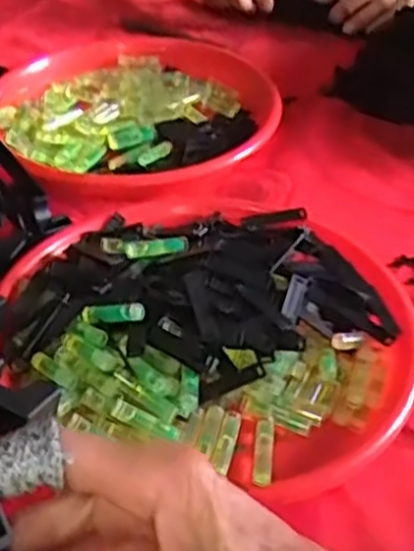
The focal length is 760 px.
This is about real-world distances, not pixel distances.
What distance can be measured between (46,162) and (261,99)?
20.3 cm

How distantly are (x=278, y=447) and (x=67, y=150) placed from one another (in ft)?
1.024

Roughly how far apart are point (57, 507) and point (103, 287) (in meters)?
0.200

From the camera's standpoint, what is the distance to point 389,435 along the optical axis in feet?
1.385

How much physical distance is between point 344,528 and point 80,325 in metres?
0.180

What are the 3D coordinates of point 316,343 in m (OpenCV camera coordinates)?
(0.064, 0.040, 0.452)

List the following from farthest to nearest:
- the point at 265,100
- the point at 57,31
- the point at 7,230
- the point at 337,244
1. the point at 57,31
2. the point at 265,100
3. the point at 7,230
4. the point at 337,244

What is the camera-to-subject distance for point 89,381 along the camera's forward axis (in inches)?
15.93

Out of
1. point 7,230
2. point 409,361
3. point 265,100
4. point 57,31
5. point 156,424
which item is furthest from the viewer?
point 57,31

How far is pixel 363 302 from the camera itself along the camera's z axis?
0.468 metres

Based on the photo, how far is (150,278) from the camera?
468mm

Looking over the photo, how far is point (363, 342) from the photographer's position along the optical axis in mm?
452

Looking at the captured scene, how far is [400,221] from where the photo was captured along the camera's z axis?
57.7 centimetres

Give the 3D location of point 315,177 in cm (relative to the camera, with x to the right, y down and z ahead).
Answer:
(8.5, -7.8, 61.1)

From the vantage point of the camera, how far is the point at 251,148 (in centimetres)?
61.8

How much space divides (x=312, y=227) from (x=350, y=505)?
20.2 cm

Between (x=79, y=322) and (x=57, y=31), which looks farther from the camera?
(x=57, y=31)

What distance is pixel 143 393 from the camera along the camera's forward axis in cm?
40.7

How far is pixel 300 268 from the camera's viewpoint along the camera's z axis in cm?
49.2

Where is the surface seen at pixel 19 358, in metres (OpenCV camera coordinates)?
(-0.107, 0.048, 0.432)

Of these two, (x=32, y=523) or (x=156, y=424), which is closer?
(x=32, y=523)

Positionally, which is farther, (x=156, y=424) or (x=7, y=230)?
(x=7, y=230)

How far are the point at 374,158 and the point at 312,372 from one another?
0.798ft
